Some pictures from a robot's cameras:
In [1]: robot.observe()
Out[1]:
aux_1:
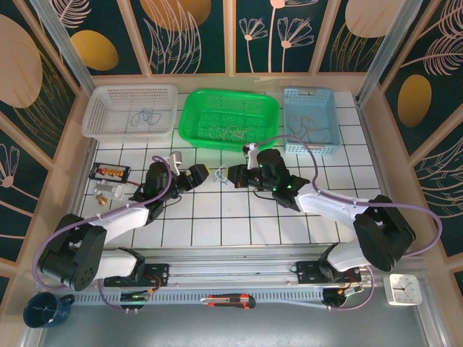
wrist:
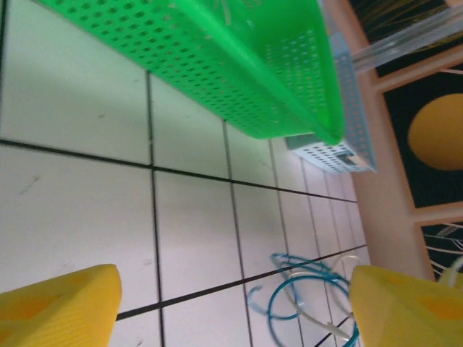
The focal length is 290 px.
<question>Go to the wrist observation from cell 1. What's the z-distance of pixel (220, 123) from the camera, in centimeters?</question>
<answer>31.1 centimeters</answer>
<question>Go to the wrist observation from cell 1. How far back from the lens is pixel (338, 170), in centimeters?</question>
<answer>53.6 centimeters</answer>
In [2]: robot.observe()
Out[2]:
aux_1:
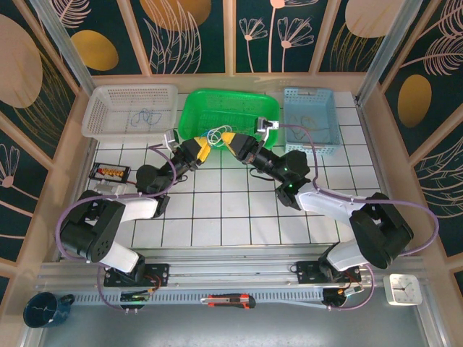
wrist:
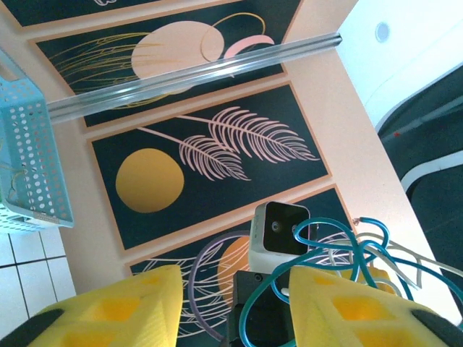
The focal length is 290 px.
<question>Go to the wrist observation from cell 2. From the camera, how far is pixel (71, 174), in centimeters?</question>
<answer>74.9 centimeters</answer>
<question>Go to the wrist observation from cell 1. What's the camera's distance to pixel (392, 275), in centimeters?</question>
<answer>8.3 centimeters</answer>
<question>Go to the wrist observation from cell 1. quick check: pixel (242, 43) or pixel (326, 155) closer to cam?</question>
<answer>pixel (242, 43)</answer>
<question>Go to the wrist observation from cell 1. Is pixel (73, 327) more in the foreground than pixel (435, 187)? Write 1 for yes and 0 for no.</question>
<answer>1</answer>
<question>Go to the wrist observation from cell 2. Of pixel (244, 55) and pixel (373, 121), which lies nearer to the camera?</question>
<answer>pixel (244, 55)</answer>
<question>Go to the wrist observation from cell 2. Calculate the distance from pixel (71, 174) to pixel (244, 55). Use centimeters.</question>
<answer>59.3 centimeters</answer>
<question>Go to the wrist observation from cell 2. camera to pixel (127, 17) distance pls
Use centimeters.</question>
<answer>57.4 centimeters</answer>
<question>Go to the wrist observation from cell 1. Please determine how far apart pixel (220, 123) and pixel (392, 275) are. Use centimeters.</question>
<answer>25.0 centimeters</answer>
